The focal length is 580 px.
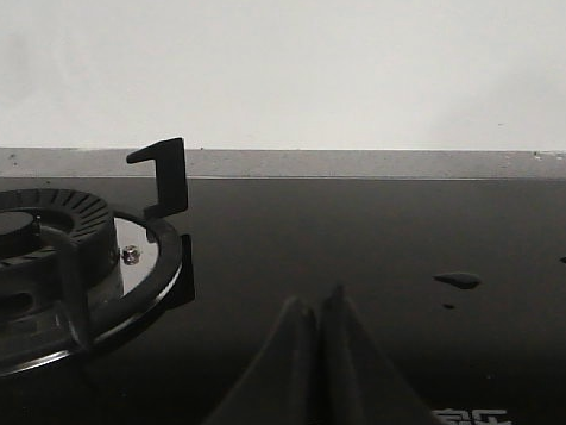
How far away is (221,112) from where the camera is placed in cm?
55.3

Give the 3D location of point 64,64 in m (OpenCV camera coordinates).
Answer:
(-0.198, -0.135, 0.543)

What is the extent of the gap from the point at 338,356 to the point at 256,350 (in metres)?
0.196

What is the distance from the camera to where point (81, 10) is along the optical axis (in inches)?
20.58

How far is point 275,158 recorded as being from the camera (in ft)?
1.787

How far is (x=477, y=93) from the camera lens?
0.532 meters

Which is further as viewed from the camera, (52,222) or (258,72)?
(258,72)

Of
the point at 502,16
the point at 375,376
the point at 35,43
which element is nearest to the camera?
the point at 375,376

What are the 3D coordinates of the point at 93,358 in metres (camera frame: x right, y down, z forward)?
(-0.086, 0.066, 0.279)

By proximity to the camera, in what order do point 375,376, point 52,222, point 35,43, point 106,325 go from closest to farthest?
point 375,376, point 106,325, point 52,222, point 35,43

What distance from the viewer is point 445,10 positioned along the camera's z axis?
1.656 feet

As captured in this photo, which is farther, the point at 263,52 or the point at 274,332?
the point at 263,52

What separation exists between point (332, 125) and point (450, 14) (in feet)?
0.476

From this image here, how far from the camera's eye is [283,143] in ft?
1.845

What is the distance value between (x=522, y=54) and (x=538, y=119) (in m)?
0.065

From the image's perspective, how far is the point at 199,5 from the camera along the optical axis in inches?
20.28

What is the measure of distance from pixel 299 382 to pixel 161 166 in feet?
1.006

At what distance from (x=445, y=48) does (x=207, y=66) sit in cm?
21.8

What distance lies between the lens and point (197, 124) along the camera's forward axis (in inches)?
22.01

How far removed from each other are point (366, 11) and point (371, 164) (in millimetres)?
137

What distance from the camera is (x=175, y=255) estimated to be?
350mm

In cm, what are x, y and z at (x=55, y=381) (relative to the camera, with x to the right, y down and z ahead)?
(-9.8, 7.2, 26.7)

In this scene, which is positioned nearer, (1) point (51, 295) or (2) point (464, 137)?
(1) point (51, 295)
